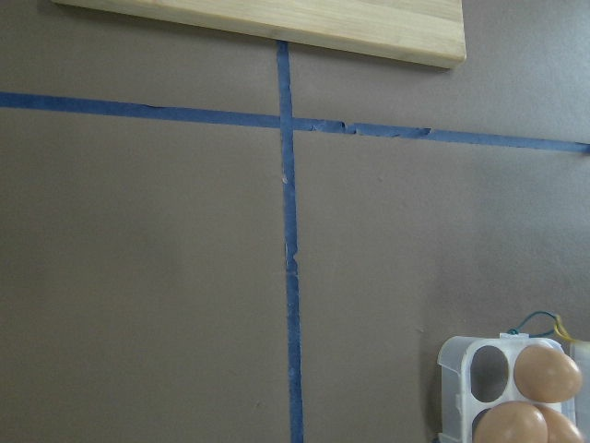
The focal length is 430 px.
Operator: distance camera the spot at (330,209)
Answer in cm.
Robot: The camera is separated from the spot at (330,209) by 33.6 cm.
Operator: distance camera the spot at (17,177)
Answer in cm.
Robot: The camera is separated from the spot at (17,177) by 26.8 cm.
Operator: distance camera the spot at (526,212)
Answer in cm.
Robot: The camera is separated from the spot at (526,212) by 40.1 cm.
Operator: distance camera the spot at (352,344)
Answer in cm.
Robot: The camera is separated from the spot at (352,344) by 32.8 cm.
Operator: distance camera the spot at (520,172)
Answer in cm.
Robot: The camera is separated from the spot at (520,172) by 40.5 cm.
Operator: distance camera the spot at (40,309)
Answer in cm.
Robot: The camera is separated from the spot at (40,309) by 26.4 cm.
